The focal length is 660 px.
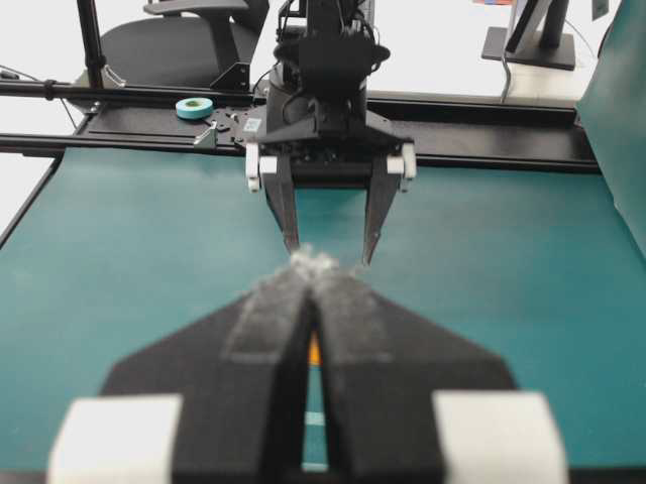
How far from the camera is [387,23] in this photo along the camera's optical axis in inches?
47.64

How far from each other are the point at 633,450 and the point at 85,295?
1.339ft

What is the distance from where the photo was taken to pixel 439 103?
2.663ft

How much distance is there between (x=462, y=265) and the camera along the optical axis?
572 mm

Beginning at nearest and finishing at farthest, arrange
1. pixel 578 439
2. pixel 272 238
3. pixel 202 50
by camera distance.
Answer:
pixel 578 439 < pixel 272 238 < pixel 202 50

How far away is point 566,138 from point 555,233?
0.692 ft

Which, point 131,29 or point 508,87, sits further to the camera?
point 131,29

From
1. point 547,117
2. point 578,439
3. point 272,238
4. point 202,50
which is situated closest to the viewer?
point 578,439

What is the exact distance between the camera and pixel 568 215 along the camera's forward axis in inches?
25.85

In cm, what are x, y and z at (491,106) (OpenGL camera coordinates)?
(21.1, 17.9, -80.7)

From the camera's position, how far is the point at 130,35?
148.0 cm

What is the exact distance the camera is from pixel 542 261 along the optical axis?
0.585 meters

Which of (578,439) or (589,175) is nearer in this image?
(578,439)

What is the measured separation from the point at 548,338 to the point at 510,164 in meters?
0.271

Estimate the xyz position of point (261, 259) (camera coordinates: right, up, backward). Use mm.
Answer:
(-50, -7, -568)

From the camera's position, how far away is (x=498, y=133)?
0.787 metres

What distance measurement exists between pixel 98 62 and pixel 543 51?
72.8 centimetres

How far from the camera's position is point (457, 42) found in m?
1.135

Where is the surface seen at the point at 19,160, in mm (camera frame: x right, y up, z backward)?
(-326, 99, -714)

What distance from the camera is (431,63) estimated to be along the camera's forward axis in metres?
1.039

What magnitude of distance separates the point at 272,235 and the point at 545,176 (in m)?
0.324

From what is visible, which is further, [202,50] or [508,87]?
[202,50]

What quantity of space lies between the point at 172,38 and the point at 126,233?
40.09 inches
